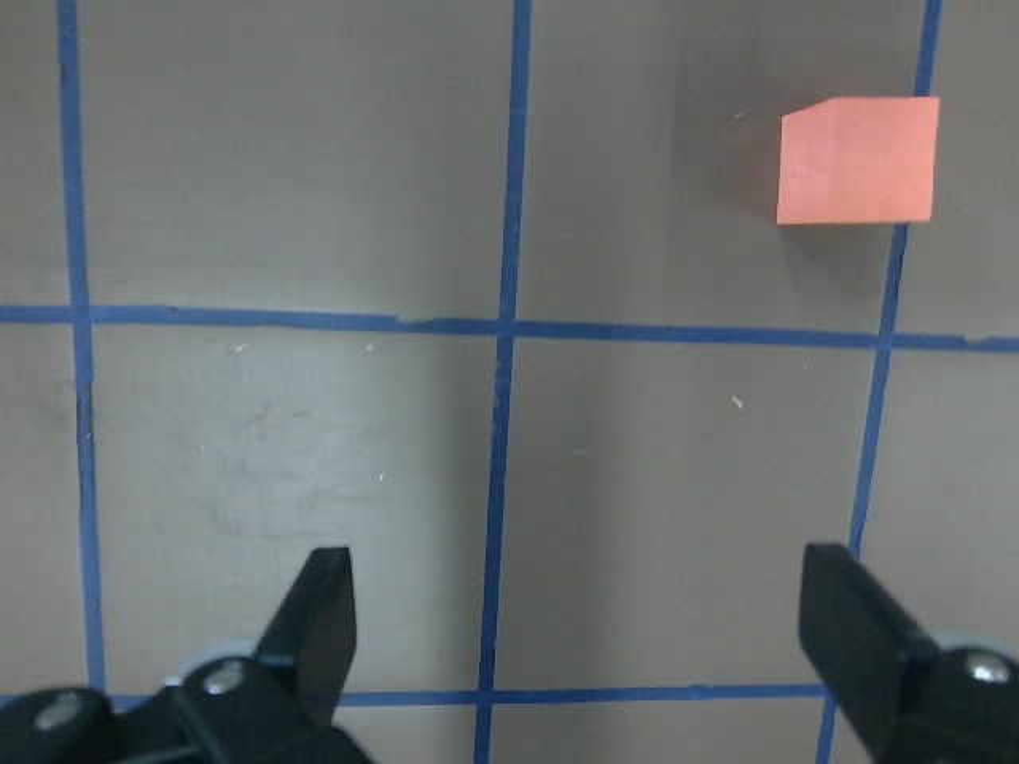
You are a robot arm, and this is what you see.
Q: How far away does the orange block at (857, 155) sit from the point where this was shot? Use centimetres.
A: 38.5 centimetres
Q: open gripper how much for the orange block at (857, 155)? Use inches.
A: 3.2 inches
